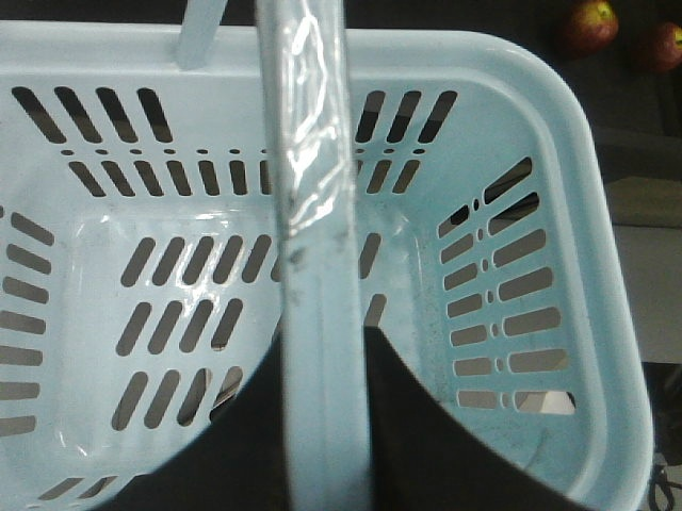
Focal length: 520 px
Taking 0.07 metres as the threshold, is point (x=306, y=130) beyond it from the camera?

Yes.

Note to self: check how much farther point (x=19, y=106) is from the camera than point (x=359, y=372). Use meters.

Approximately 0.145 metres.

Say the depth of point (x=573, y=318). Use meters.

Approximately 0.202 metres.

Along the viewing direction, how far away is point (x=407, y=348), in meters?

Approximately 0.327 metres.

How far from the camera would you say point (x=450, y=92) is, in meters?

Approximately 0.232 metres.

What's the depth of point (x=572, y=444) in this frame, in meters?

Approximately 0.194 metres.

